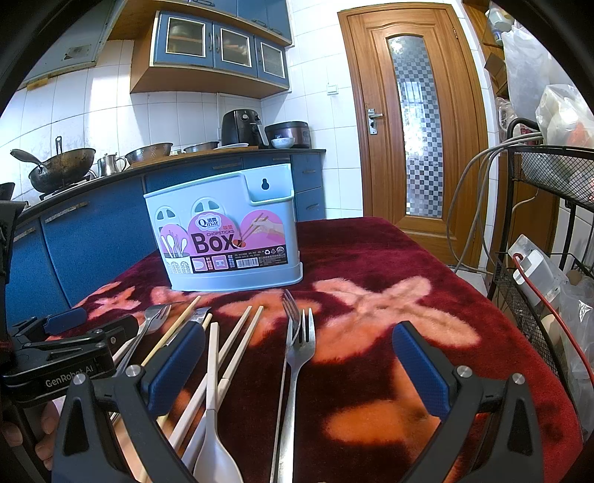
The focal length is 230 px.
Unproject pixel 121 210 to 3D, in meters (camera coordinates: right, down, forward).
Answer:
(-0.547, -0.150, 0.539)

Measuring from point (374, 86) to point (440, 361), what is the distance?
5.359ft

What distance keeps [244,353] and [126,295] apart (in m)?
0.246

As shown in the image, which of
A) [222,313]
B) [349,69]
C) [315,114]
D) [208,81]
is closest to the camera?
[222,313]

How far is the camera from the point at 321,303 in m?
0.222

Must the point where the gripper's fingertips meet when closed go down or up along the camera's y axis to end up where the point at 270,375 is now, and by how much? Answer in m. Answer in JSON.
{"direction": "down", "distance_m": 0.045}

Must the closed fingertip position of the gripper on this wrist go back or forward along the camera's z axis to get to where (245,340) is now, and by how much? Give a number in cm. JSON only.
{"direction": "forward", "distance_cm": 4.4}

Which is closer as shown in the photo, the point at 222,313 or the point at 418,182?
the point at 222,313

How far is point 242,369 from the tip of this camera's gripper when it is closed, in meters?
0.064

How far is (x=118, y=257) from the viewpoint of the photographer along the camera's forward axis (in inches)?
21.79

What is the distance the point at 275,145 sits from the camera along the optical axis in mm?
1233

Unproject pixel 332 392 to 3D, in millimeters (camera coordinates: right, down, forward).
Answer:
(22, 84, 124)

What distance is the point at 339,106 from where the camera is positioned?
1.311m

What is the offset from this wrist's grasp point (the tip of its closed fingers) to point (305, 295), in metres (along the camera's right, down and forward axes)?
(0.007, 0.002, 0.108)

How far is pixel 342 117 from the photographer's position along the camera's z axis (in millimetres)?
1341

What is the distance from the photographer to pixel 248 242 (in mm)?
257

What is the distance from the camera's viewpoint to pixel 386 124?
1209 millimetres

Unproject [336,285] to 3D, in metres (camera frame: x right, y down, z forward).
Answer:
(0.045, 0.032, 0.258)

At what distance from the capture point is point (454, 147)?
3.376 feet

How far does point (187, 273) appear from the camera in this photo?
27.5cm

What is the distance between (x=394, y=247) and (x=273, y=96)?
177.4 cm

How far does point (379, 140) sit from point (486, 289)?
116.0 centimetres

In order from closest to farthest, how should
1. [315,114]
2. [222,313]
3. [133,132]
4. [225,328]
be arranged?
[225,328] → [222,313] → [133,132] → [315,114]

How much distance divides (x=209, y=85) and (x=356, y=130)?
1021mm

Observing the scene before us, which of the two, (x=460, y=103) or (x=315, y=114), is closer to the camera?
(x=460, y=103)

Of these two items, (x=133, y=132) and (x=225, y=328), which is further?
(x=133, y=132)

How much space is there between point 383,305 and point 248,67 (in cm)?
153.7
